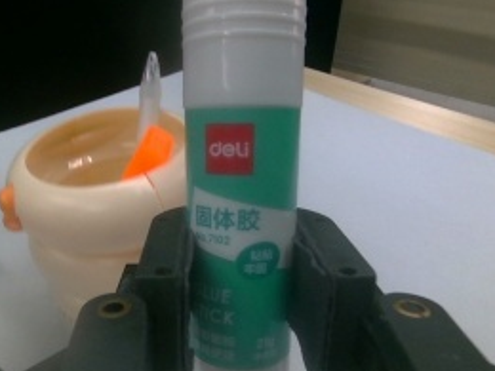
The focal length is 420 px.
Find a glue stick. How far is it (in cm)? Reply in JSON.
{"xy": [244, 21], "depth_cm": 7.8}
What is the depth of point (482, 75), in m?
1.303
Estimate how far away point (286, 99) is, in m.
0.084
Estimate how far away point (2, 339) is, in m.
0.235
